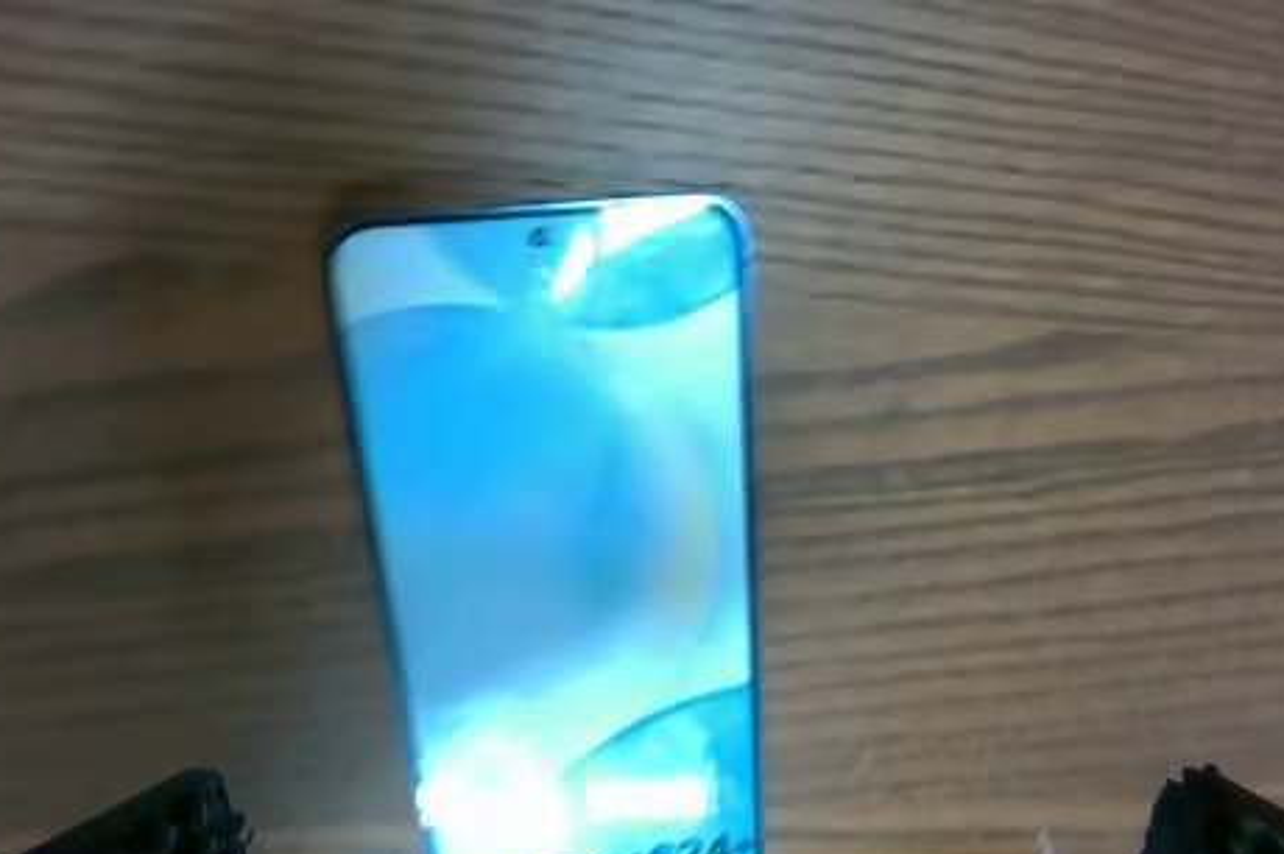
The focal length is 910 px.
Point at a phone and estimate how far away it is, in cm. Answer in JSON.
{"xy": [542, 322], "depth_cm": 16.3}
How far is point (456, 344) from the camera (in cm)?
16.1
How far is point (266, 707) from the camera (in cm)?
18.6
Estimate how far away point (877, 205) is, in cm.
17.9
